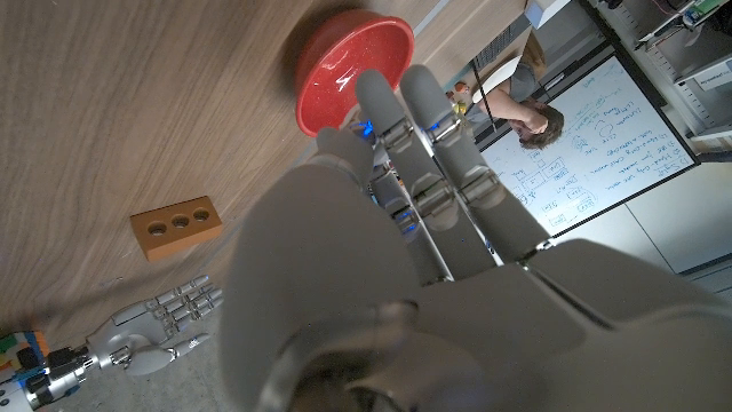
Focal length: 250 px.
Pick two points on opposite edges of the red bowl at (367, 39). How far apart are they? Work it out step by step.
True span ≈ 13.3 cm
Edges: (298, 97), (406, 23)
Span in the image = √((406 − 298)² + (97 − 23)²) = 131 px
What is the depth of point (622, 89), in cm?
158.1
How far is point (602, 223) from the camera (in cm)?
193.9
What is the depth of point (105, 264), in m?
0.408
